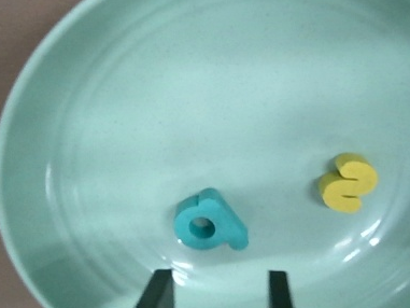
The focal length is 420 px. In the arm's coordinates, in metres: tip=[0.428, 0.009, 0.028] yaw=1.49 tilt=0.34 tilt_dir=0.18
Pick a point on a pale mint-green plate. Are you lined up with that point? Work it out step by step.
Pale mint-green plate: pixel (258, 45)
Going straight down, the gripper lands at: (219, 244)
Gap right in the image: about 0.019 m
Gap up in the image: about 0.091 m
Image right, in the arm's axes = (cos(yaw), sin(yaw)) = (cos(1.49), sin(1.49)) = (0.081, 0.997)
Image up, in the arm's axes = (-sin(yaw), cos(yaw)) = (-0.997, 0.081)
Move = gap right * image right + gap up * image up = 0.019 * (0.081, 0.997) + 0.091 * (-0.997, 0.081) = (-0.089, 0.026) m
New position = tip + move = (0.428, 0.009) + (-0.089, 0.026) = (0.339, 0.035) m
Distance to move = sqrt((-0.089)^2 + 0.026^2) = 0.093 m
Lined up (within 0.02 m)? 0.093 >= 0.02, so no
